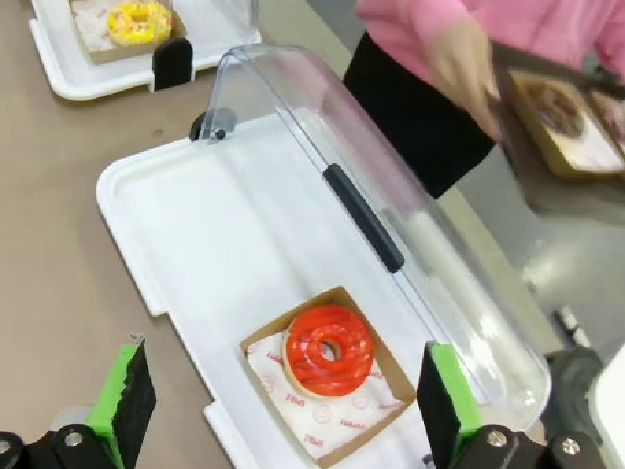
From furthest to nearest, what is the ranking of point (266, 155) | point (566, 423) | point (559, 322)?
point (559, 322) > point (566, 423) > point (266, 155)

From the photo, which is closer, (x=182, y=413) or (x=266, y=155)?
(x=182, y=413)

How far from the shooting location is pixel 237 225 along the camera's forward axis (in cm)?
54.3

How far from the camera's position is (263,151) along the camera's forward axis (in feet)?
1.975

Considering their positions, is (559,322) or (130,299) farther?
(559,322)

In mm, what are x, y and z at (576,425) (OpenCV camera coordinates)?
(710, 510, 1133)

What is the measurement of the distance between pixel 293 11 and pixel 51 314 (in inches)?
82.68

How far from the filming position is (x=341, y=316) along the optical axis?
19.32 inches

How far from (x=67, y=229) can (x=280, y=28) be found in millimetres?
1869

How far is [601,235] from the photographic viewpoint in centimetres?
220.0

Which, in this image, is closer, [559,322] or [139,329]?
[139,329]

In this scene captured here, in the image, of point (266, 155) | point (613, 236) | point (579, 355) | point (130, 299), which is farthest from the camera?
point (613, 236)

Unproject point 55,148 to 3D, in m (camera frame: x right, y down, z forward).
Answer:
(-0.301, -0.100, 0.524)

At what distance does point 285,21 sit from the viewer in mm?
2143

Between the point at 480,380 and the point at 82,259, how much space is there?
393 millimetres

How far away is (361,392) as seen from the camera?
1.602ft

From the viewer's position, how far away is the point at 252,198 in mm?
565

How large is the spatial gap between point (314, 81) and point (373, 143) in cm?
8.0

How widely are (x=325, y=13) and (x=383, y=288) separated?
2.049m

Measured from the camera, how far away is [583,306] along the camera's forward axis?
6.351 ft

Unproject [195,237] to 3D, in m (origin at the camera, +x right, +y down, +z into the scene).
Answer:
(-0.125, 0.004, 0.520)

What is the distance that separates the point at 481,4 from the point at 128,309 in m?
0.556

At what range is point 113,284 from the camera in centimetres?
47.4
